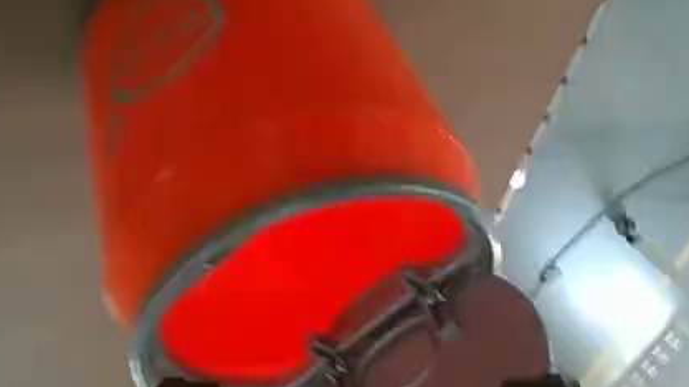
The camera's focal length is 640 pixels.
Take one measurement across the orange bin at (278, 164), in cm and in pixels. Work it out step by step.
True span ≈ 15.7 cm
Edges: (103, 242), (401, 52)
Apparent span = √((401 - 103)² + (242 - 52)²) = 353 px
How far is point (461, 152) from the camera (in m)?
0.28
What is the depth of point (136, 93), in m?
0.27
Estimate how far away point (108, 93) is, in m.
0.29
